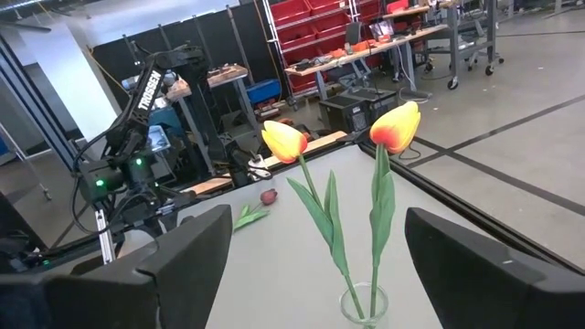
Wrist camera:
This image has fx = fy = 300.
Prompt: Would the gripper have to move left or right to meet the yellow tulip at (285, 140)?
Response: left

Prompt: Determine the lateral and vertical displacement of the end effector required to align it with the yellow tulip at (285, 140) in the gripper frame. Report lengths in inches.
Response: 0.7 inches to the left / 0.8 inches down

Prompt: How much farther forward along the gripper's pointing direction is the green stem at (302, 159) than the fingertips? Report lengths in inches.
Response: 7.1 inches

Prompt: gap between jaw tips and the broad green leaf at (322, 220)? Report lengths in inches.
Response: 7.2 inches

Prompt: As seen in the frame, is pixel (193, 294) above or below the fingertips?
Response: below

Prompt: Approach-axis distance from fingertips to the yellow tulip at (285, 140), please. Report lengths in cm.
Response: 17.9 centimeters

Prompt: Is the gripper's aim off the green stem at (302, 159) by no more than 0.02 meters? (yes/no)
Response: no

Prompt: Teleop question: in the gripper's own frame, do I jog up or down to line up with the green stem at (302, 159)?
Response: down

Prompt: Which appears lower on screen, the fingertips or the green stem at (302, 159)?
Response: the fingertips

